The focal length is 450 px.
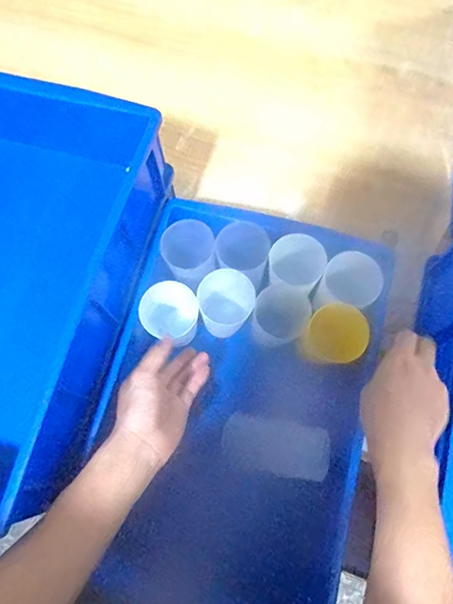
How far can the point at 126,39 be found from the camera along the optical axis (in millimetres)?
696

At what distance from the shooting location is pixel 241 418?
521 millimetres

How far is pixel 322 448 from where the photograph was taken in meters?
0.47

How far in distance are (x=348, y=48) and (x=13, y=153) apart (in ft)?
1.72

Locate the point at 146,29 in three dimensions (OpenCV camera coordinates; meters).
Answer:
(-0.126, -0.432, 0.706)

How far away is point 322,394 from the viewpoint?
0.51 meters

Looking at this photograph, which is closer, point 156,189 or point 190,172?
point 156,189

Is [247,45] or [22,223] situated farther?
[247,45]

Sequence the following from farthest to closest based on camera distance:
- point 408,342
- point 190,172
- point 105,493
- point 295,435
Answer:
point 190,172 → point 295,435 → point 408,342 → point 105,493

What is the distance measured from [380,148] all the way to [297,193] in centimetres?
13.9

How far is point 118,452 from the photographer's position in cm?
37.6

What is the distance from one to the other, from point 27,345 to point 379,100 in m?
0.60

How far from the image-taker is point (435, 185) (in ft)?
2.07

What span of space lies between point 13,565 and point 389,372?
1.088ft

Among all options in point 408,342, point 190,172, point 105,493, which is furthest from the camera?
point 190,172

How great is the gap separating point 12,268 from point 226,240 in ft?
0.80

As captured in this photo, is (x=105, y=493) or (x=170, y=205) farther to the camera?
(x=170, y=205)

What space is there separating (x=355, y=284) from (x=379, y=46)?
0.44 metres

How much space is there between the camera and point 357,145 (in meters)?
0.66

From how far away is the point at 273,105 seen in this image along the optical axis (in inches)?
26.48

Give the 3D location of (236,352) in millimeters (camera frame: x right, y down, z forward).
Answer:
(13, 64, 565)

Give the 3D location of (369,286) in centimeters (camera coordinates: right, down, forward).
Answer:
(15.5, -1.7, 48.6)

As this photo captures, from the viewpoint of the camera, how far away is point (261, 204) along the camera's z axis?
647 mm
